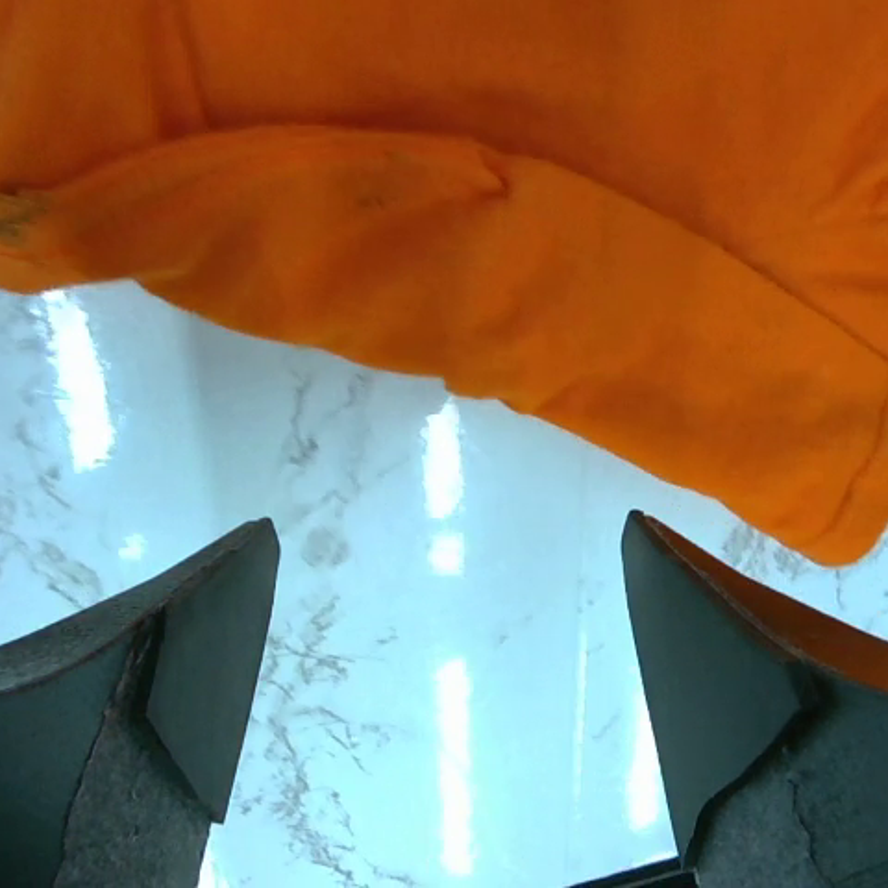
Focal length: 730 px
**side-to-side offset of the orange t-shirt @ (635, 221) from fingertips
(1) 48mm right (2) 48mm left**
1

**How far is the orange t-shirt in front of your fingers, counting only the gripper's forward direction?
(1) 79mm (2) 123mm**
1

